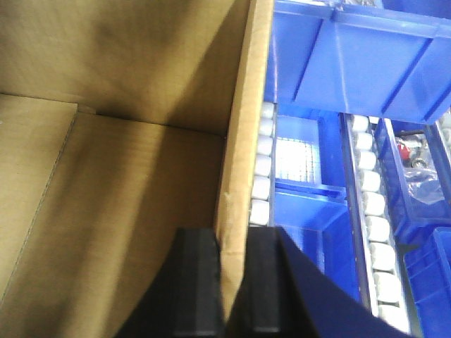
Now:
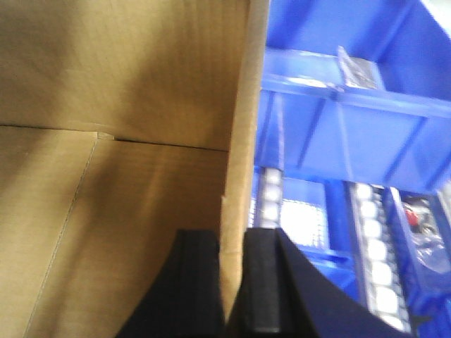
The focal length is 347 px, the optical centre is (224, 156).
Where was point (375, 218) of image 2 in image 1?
[371, 150]
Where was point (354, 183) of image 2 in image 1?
[350, 115]
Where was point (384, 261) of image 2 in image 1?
[378, 192]
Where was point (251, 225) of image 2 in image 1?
hidden
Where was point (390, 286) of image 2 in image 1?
[383, 215]
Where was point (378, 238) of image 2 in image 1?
[373, 169]
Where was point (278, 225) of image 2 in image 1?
[271, 157]
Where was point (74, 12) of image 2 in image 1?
out of view
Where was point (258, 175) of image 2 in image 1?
hidden
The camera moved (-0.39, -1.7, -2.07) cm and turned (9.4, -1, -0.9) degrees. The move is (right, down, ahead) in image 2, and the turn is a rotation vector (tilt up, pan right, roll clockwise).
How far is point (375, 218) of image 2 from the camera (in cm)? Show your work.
Match in image 1: (371, 150)
Lens distortion: small
Without the rotation = (371, 150) rotated by (-9.4, 1, 0.9) degrees = (380, 210)
Parallax in y = 210 - 218 = -8 px, too small to triangulate
Depth by eye ≈ 52.8 cm
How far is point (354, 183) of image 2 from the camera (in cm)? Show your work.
Match in image 1: (350, 115)
Lens distortion: small
Without the rotation = (350, 115) rotated by (-9.4, 1, 0.9) degrees = (356, 174)
Parallax in y = 174 - 183 = -9 px, too small to triangulate
Depth by eye ≈ 57.1 cm
